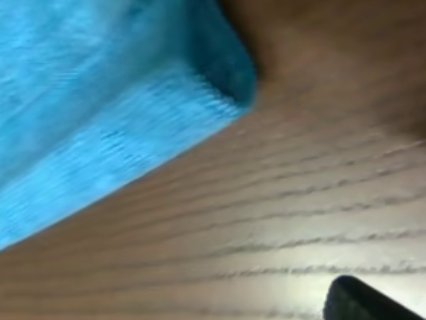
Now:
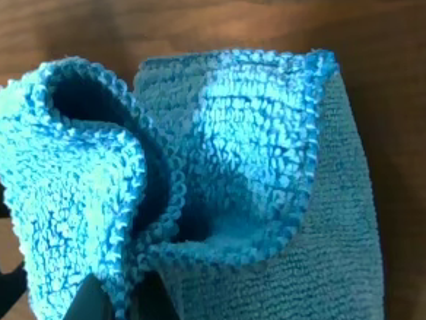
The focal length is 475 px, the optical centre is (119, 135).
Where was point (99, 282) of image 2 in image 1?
moved
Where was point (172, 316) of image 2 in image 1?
on the gripper
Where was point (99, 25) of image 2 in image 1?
out of view
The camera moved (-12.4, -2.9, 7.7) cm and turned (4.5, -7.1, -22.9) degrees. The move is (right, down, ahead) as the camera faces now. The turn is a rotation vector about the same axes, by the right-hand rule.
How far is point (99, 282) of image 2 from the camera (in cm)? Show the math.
In image 1: it moved, so can't triangulate
Depth by eye ~ 8.7 cm
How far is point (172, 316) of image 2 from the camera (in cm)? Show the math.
In image 1: it moves with the camera, so can't triangulate
Depth by eye ~ 7.3 cm
